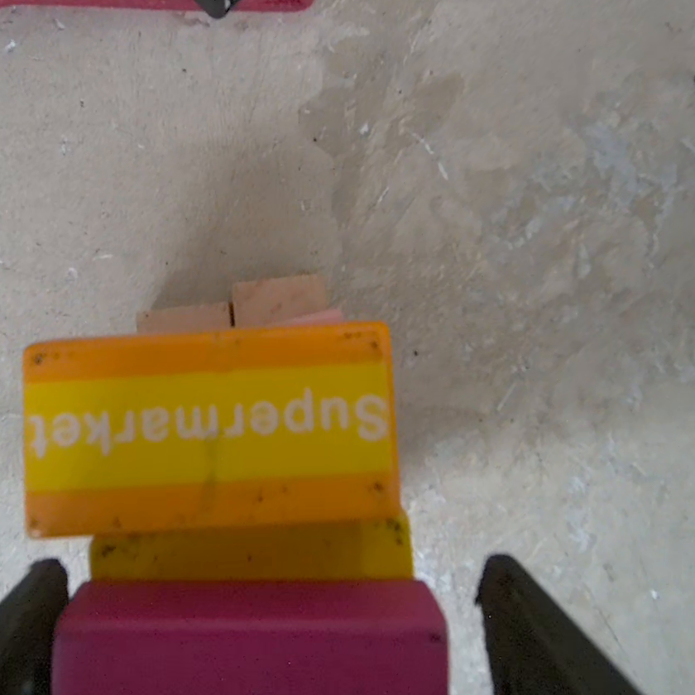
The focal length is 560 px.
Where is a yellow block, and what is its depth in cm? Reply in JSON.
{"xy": [330, 551], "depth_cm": 8.7}
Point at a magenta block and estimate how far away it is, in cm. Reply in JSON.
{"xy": [264, 675], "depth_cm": 7.4}
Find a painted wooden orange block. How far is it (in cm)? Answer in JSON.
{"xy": [236, 427], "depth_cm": 8.6}
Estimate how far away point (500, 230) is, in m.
0.162
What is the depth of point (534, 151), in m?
0.164
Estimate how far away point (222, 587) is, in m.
0.084
